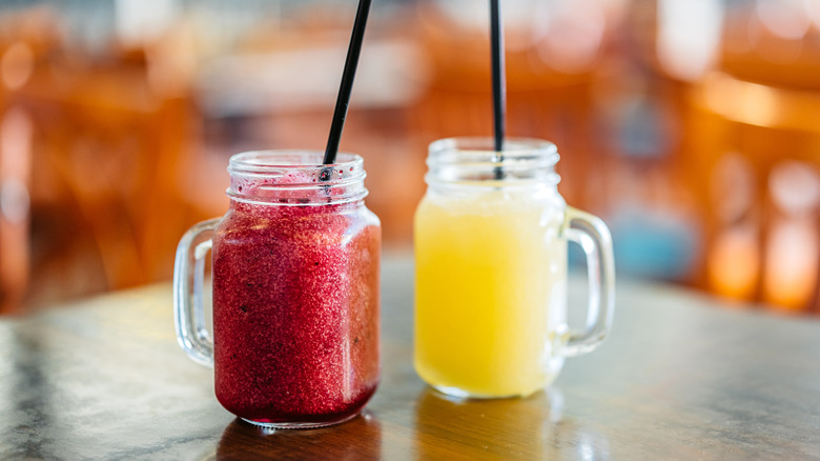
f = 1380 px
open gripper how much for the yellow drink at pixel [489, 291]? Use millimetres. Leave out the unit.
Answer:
78
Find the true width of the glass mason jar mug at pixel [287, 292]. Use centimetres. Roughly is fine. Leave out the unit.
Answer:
10
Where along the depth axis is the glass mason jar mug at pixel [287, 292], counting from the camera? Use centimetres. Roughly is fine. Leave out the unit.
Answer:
66
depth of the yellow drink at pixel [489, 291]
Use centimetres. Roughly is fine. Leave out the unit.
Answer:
72
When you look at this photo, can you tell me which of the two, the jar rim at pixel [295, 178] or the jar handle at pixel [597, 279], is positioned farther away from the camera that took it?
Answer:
jar handle
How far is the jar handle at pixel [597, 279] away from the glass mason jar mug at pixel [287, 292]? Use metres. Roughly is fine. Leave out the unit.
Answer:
0.20
